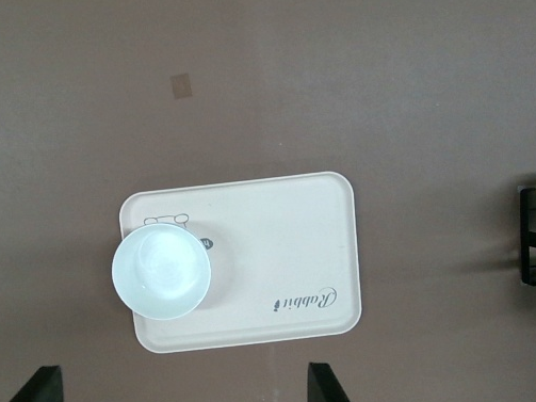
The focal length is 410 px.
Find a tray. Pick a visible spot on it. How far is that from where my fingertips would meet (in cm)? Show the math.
Where the fingertips would meet: at (187, 372), depth ≈ 16.4 cm
Tray: at (277, 237), depth ≈ 54.7 cm
Forward = object depth - fingertip depth = 54.7 - 16.4 = 38.3 cm
Right of the fingertips ≈ 9.5 cm
Down from the fingertips ≈ -3.4 cm
Total distance = √(forward² + right² + down²) = √(38.3² + 9.5² + (-3.4)²) = 39.6 cm
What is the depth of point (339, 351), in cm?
56.6
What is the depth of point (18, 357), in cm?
56.7
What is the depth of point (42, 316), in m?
0.560
